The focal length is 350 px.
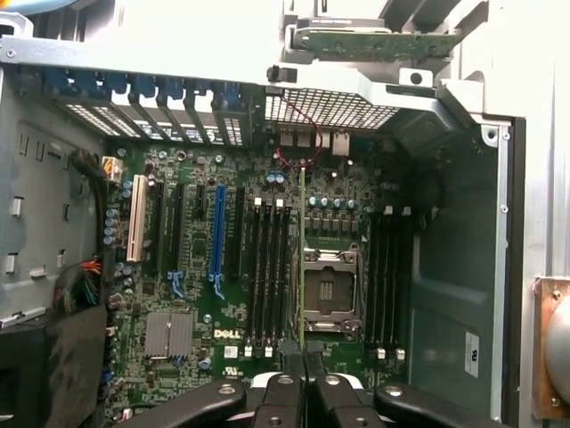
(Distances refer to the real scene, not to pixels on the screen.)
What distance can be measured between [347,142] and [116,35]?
11.13 inches

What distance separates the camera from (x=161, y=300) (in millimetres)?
357

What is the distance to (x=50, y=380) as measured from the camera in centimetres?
24.4

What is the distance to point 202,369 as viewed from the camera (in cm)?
35.6

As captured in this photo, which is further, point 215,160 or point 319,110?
point 215,160

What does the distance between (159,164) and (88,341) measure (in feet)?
0.586

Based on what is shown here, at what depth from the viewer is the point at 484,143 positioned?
9.35 inches

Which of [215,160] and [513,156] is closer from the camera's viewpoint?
[513,156]

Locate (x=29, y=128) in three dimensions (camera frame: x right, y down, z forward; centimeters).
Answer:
(-18.0, -6.3, 24.5)

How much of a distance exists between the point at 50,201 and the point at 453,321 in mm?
343

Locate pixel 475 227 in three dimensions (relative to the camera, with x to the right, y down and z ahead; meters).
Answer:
(0.150, 0.008, 0.273)

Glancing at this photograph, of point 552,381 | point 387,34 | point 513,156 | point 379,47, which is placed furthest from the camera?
point 552,381

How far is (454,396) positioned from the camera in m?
0.285

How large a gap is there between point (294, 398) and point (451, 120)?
9.10 inches

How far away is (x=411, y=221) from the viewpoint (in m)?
0.377

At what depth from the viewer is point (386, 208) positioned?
363 mm

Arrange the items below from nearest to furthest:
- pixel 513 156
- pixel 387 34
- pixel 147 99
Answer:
1. pixel 513 156
2. pixel 147 99
3. pixel 387 34

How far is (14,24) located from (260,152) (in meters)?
0.220

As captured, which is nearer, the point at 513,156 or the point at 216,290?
the point at 513,156

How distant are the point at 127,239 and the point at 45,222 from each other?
9.2cm

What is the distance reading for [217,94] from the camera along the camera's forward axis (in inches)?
10.18

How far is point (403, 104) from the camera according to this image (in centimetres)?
24.7

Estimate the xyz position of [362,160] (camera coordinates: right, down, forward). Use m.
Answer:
(0.085, -0.063, 0.381)
